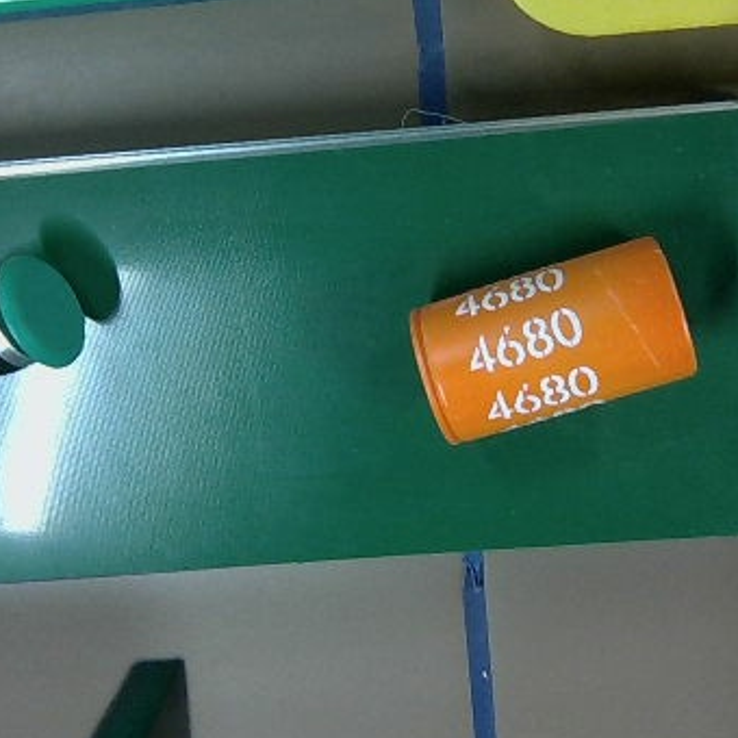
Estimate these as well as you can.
If the photo were rotated 180 degrees, which side of the green button located at column 35, row 302 would the orange plastic cylinder located at column 571, row 335 be on, right or left?
left
To open up the sideways distance to the green button located at column 35, row 302, should the arm shift right or left as seen by the wrist camera?
right
